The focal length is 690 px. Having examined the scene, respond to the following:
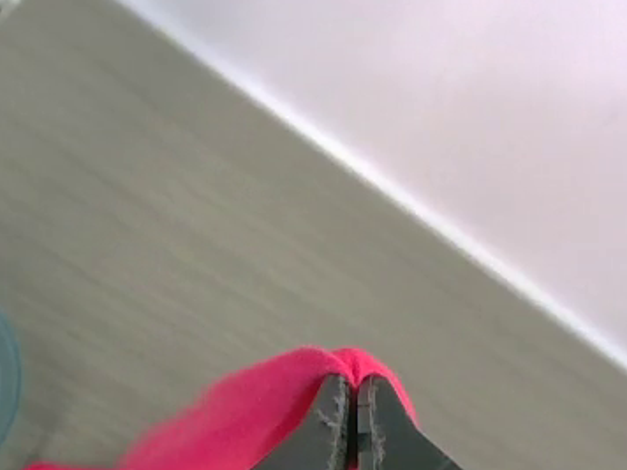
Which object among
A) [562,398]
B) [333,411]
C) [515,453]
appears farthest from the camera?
[562,398]

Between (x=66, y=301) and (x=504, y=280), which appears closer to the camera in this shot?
(x=66, y=301)

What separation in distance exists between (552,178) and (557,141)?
0.045 metres

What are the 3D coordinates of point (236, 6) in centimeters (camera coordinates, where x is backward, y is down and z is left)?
(-63.6, -19.9, 6.6)

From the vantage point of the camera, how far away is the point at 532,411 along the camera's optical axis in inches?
27.33

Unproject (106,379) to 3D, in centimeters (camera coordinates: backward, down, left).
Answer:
(-54.1, 11.2, 15.9)

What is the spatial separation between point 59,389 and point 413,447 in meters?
0.483

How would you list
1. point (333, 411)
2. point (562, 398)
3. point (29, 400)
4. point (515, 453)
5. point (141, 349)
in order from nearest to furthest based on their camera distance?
point (333, 411), point (29, 400), point (141, 349), point (515, 453), point (562, 398)

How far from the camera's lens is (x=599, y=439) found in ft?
2.350

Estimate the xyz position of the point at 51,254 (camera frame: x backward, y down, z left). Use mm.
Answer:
(-563, 16, 205)

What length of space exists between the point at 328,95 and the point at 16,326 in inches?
13.30

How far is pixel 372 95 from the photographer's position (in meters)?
0.644

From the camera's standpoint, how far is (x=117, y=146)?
62.3 cm

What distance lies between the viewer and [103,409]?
1.744 ft

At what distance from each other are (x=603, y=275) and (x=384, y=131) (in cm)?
26.9

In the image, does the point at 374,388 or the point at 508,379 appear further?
the point at 508,379

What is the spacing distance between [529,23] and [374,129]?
193 millimetres

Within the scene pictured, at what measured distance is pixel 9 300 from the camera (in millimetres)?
537

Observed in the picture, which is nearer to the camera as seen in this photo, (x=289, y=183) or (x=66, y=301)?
(x=66, y=301)

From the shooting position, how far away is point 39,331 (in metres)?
0.536

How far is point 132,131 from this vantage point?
2.082 ft

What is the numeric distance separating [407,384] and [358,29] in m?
0.322

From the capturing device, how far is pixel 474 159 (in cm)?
64.6
